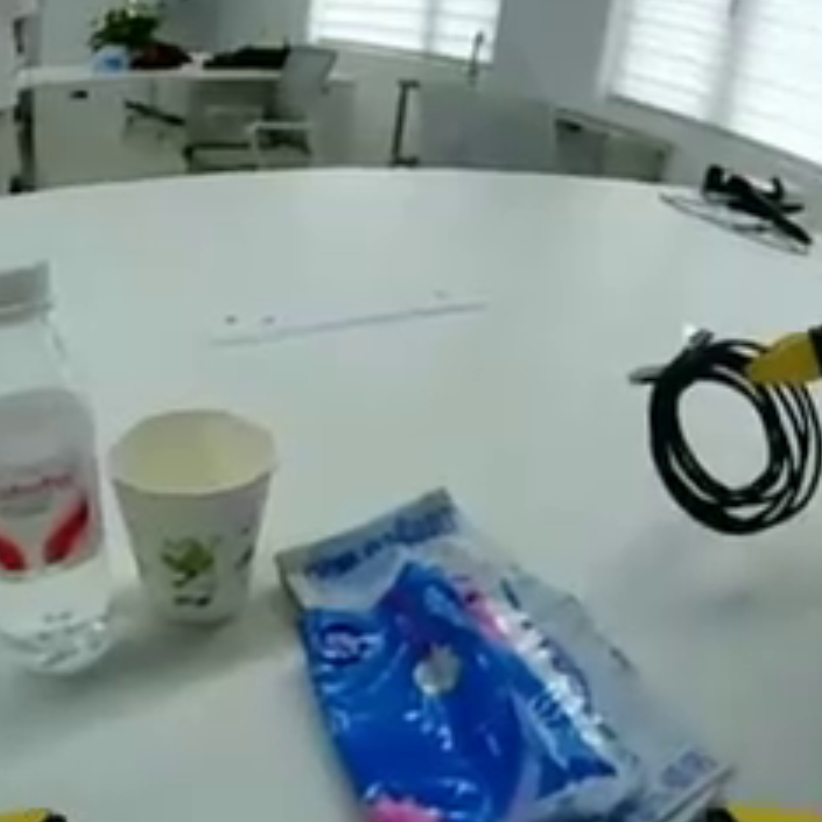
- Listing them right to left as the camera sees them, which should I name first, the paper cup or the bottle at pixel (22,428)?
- the paper cup
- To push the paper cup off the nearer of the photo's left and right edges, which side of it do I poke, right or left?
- right
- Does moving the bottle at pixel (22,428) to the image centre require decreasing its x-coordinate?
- no
